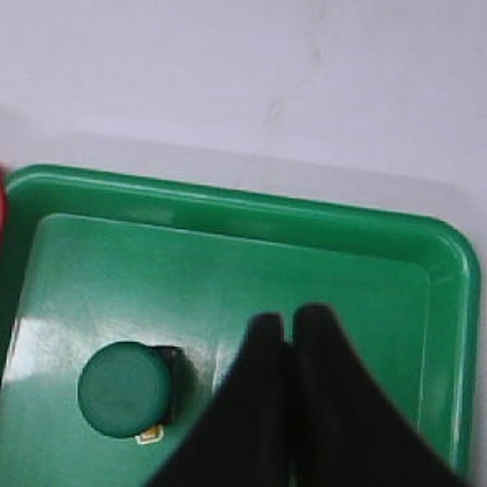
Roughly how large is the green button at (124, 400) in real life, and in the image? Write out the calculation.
Physical size: about 3.7 cm
Opposite edges: (124, 342), (124, 436)
Apparent size = 436 - 342 = 94 px
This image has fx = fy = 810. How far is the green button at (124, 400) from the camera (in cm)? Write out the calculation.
Depth = focal length * physical size / apparent size = 810 * 3.7 / 94 = 31.9 cm
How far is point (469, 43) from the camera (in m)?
0.465
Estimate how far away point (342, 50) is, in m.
0.462
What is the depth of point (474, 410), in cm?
41.0
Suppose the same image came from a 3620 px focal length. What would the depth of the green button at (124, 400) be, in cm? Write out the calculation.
Depth = focal length * physical size / apparent size = 3620 * 3.7 / 94 = 142.5 cm
